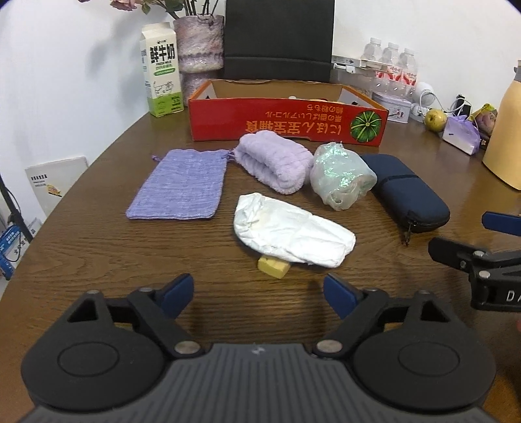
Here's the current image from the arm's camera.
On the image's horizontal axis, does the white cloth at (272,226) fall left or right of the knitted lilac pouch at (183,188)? right
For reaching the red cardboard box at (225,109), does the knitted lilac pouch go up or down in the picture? up
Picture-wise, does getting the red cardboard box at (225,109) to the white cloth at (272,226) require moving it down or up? down
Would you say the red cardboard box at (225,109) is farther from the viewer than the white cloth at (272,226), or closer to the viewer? farther
